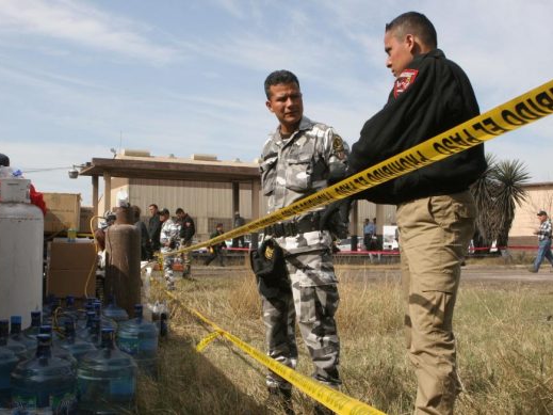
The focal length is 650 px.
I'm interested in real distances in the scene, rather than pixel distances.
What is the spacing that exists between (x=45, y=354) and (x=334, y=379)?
57.6 inches

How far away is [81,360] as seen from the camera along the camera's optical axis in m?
3.56

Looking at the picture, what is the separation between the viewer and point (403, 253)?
2.83m

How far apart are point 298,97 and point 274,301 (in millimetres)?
1190

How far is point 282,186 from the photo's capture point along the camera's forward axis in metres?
3.76

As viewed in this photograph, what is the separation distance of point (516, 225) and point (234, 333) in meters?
39.9

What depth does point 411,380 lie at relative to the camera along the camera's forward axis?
4.08m

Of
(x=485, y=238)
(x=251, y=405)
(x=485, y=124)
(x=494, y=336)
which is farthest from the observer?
(x=485, y=238)

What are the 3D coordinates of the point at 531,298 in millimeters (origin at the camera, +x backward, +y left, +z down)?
(-9983, -3874, 1378)

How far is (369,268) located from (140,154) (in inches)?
944

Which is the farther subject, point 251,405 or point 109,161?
point 109,161

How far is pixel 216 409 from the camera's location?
342cm

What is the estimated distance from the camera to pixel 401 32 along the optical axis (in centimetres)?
284

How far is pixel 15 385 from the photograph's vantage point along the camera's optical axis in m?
3.05

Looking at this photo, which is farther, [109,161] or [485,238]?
[485,238]

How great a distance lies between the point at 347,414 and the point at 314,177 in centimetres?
158

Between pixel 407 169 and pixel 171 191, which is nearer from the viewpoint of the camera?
pixel 407 169

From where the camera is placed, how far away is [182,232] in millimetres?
15810

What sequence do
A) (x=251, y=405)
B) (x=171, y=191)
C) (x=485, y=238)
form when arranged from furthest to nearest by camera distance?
(x=171, y=191)
(x=485, y=238)
(x=251, y=405)

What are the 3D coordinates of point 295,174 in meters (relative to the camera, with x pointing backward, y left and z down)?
(-3.68, -0.11, -0.19)

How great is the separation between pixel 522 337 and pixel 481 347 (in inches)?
20.4

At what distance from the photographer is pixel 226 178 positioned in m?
24.3

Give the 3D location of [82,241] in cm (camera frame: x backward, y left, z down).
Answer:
(-609, 182, 32)
